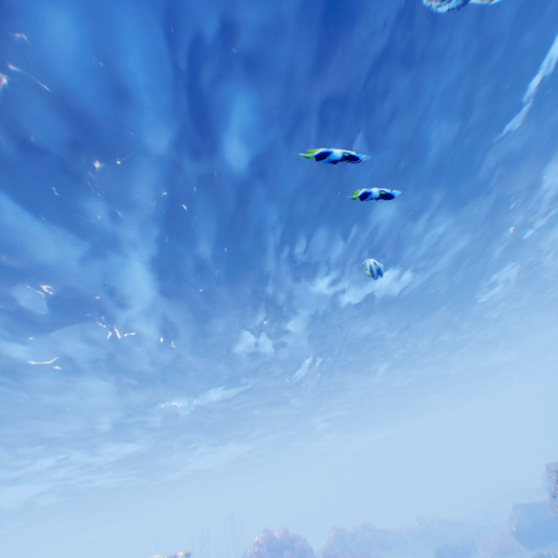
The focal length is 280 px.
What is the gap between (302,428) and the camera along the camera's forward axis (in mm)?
35281

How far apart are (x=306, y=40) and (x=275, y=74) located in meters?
1.01

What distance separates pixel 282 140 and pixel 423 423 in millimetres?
69790

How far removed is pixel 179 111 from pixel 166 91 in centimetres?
49

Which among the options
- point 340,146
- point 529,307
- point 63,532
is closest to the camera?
point 340,146

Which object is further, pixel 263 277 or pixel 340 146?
pixel 263 277

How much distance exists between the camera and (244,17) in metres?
6.22

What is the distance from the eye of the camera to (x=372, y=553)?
2028cm

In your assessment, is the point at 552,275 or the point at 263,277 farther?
the point at 552,275

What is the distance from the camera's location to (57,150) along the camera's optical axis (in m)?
7.12

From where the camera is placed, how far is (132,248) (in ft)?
32.1

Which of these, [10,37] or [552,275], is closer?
[10,37]

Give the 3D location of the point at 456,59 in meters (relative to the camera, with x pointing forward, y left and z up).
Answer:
(8.04, -5.11, 6.32)

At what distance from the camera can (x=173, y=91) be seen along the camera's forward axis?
22.5ft

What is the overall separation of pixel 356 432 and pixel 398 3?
52504 mm

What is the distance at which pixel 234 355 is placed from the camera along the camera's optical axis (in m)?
17.2

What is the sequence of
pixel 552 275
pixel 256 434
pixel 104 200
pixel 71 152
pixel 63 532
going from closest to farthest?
pixel 71 152, pixel 104 200, pixel 552 275, pixel 256 434, pixel 63 532

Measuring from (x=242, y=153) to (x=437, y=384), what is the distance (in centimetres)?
4056

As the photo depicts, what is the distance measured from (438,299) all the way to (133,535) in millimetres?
96103

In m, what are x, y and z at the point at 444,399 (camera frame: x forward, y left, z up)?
(46.38, -27.46, -20.07)

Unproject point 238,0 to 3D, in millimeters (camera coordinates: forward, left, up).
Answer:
(6008, 873, 5998)

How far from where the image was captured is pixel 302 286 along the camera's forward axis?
45.7 ft

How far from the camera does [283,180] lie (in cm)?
939
